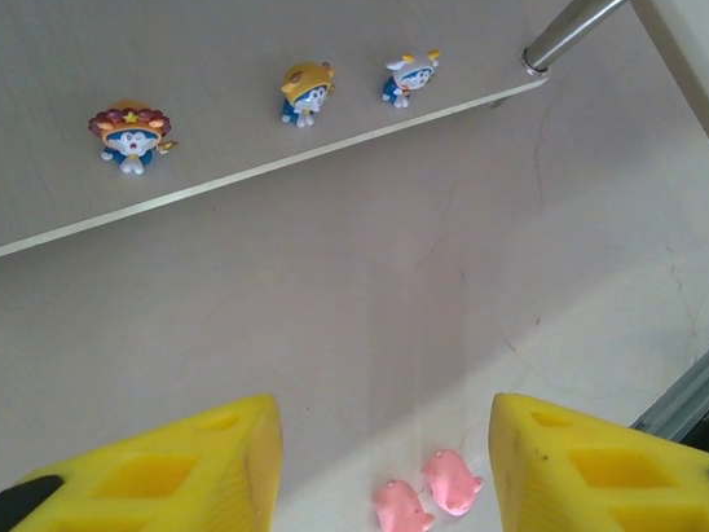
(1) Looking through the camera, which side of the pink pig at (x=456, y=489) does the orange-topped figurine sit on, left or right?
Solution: left
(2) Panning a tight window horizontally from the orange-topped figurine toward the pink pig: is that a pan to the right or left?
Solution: right
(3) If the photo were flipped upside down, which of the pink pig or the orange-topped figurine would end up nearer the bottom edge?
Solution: the orange-topped figurine
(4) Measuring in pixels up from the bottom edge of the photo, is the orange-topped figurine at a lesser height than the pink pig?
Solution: no
